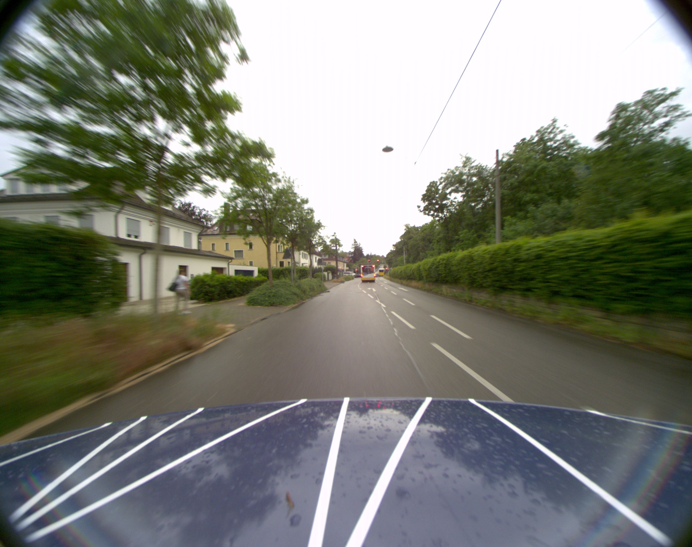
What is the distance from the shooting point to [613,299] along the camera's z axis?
5726mm

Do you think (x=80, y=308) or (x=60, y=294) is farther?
(x=80, y=308)

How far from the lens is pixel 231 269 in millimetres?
25639

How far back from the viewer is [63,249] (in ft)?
20.8

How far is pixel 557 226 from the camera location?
1724 centimetres

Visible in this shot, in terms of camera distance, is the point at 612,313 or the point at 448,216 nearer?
the point at 612,313

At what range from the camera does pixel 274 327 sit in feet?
26.0

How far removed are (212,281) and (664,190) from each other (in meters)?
22.1

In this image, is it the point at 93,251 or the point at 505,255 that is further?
the point at 505,255

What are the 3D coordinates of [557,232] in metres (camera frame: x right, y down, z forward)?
(14.97, -3.10, 17.34)

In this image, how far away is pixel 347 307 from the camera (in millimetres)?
12381

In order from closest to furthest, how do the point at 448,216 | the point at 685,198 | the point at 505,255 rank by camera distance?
the point at 505,255 → the point at 685,198 → the point at 448,216

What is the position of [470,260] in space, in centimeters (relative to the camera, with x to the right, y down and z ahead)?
(633, -80, 1246)

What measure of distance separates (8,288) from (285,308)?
8146 millimetres

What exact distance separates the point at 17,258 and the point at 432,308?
12898 millimetres

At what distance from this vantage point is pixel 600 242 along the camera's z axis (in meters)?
6.01

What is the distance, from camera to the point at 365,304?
43.5ft

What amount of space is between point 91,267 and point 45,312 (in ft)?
4.68

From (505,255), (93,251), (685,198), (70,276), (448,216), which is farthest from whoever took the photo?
(448,216)

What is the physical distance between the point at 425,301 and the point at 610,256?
8601 mm

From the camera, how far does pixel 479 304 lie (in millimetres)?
11579

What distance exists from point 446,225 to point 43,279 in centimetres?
3839

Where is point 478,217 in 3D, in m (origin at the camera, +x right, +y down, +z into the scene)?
(16.72, -7.55, 31.02)
